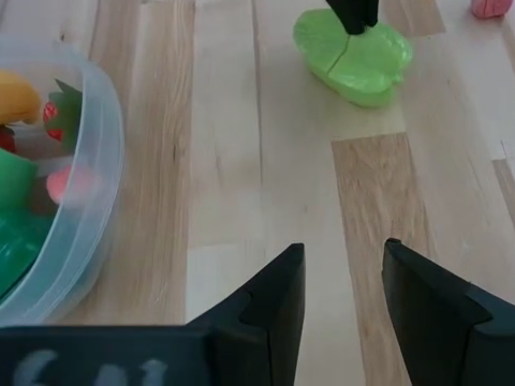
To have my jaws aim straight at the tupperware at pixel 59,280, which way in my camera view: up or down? down
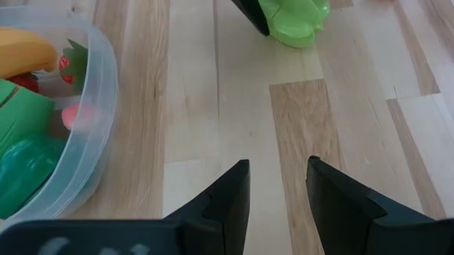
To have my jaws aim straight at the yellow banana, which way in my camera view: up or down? up
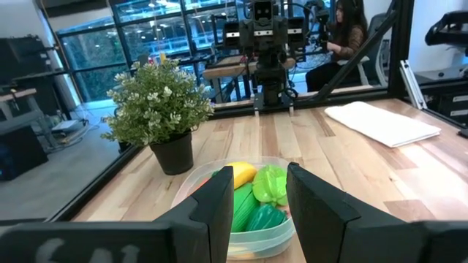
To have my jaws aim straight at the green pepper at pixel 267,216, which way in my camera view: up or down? down
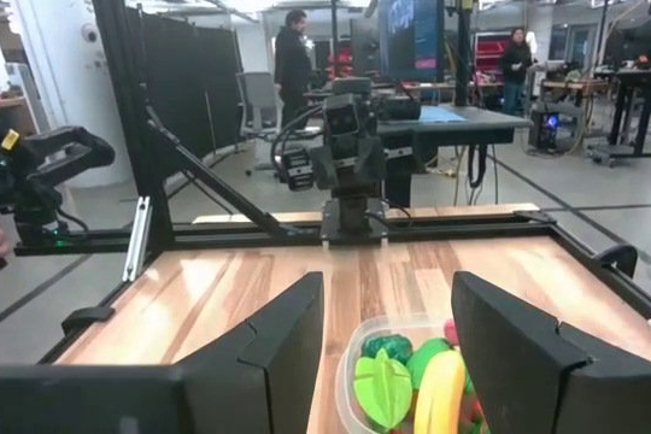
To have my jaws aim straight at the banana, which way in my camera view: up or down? down
